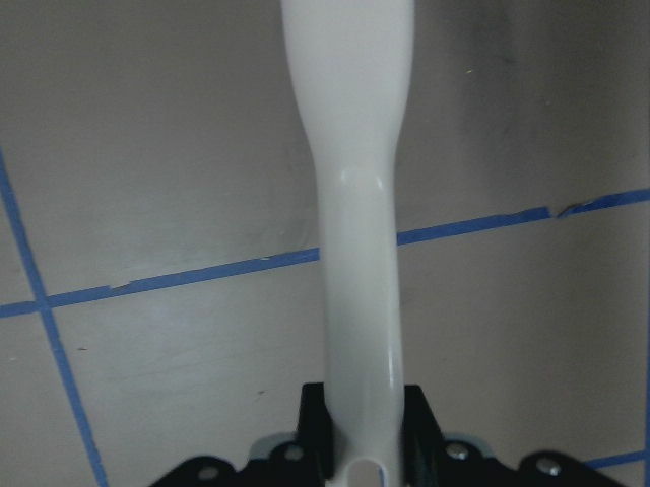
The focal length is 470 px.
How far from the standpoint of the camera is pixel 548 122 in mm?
344

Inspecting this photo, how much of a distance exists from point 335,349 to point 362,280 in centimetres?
2.2

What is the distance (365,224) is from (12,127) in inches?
12.37

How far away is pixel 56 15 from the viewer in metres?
0.31

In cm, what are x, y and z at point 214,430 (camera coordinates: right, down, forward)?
(-9.9, 16.2, 40.0)

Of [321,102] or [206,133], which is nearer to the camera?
[321,102]

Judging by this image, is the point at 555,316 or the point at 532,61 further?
the point at 555,316

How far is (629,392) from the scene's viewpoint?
1.327ft

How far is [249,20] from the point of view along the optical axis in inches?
12.58

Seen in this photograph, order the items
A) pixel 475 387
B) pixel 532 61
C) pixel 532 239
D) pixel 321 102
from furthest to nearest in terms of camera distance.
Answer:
pixel 475 387 > pixel 532 239 > pixel 532 61 > pixel 321 102

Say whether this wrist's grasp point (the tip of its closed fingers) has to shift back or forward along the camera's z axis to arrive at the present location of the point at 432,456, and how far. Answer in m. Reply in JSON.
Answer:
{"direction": "back", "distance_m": 0.045}

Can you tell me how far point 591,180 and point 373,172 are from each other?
0.938 feet

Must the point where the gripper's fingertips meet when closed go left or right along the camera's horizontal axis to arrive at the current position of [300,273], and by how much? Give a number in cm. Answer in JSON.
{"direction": "left", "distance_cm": 3.5}

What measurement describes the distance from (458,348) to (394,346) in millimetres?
270

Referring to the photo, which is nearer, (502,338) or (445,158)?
(445,158)

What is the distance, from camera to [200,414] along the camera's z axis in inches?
15.56

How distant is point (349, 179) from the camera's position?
0.14m

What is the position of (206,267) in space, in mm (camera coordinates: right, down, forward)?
(-96, 21, 363)

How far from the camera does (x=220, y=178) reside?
1.135ft

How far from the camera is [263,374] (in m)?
0.39

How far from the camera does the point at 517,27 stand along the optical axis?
327mm

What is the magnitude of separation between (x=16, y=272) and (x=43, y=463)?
0.571ft

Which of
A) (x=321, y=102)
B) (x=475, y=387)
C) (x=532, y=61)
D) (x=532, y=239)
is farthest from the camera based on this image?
(x=475, y=387)

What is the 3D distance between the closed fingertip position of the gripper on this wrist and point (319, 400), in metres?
0.02

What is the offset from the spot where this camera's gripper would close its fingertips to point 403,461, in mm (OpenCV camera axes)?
(10, 5, -22)

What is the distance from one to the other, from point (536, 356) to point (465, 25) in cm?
26.7

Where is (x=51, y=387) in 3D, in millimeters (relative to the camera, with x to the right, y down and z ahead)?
(-230, 121, 384)
